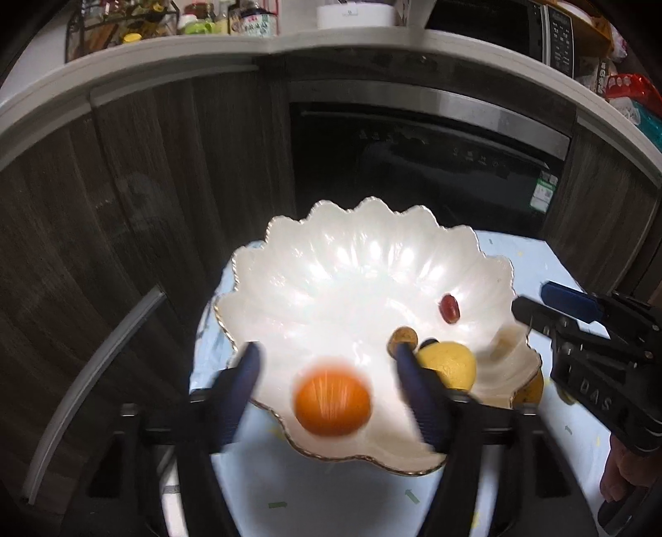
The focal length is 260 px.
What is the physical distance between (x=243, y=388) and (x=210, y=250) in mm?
442

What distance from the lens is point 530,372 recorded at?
138 millimetres

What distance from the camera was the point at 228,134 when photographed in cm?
39.8

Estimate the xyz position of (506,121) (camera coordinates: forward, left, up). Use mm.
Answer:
(297, -317, 285)

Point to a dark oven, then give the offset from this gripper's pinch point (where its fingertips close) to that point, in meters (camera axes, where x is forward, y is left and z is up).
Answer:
[413,165], offset (0.318, -0.173, 0.268)

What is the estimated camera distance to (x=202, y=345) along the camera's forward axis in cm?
23.0

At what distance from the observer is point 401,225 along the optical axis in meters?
0.294

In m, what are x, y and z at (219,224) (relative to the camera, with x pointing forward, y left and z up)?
(0.472, 0.216, 0.117)

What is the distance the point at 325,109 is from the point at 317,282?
0.390 meters

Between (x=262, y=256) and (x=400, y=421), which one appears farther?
(x=262, y=256)

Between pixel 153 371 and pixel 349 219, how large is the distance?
45.0 centimetres

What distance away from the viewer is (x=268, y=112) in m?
0.469

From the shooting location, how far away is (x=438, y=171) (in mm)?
433

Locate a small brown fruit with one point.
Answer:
[403, 337]

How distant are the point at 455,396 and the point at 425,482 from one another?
0.139 m

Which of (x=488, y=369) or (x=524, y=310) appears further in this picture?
(x=488, y=369)

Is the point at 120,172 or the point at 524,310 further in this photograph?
the point at 120,172

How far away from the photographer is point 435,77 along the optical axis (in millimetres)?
306

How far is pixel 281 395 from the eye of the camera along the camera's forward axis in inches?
6.54

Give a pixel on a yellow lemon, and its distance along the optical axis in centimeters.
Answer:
(448, 364), 15.8 centimeters

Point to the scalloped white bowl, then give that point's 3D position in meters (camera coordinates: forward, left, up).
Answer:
[331, 269], at (0.287, -0.004, 0.014)

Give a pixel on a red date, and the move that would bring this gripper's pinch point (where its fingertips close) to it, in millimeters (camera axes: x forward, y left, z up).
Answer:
[449,308], offset (112, -128, 7)
